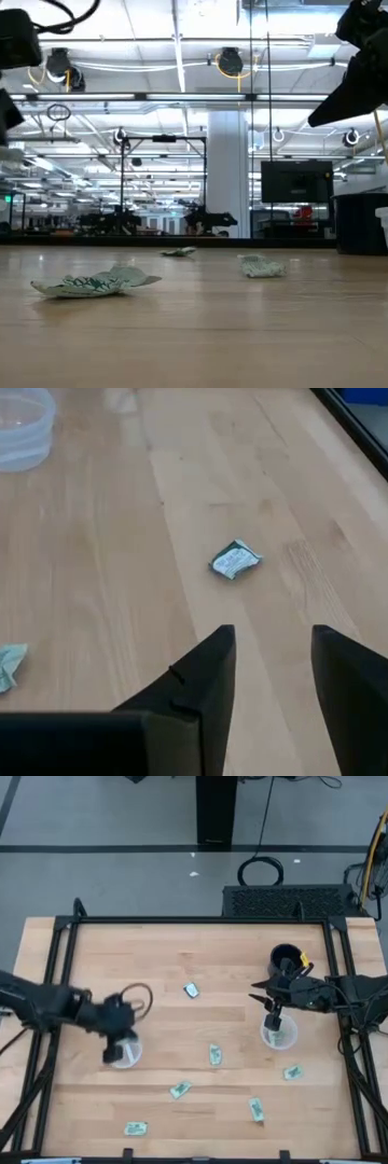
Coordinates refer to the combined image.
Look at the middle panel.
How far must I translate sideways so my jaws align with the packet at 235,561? About 0.5 inches left.
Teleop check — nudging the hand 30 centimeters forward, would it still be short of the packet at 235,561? No.
